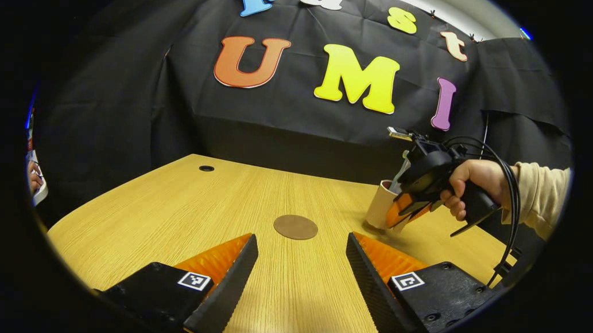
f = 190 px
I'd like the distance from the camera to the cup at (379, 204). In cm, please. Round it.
33 centimetres
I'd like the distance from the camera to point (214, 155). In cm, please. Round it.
66 centimetres
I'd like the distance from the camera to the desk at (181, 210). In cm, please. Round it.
29 centimetres
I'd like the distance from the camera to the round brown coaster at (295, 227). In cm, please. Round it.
33 centimetres
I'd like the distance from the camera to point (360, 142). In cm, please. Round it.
68 centimetres
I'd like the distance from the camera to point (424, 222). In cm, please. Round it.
43 centimetres
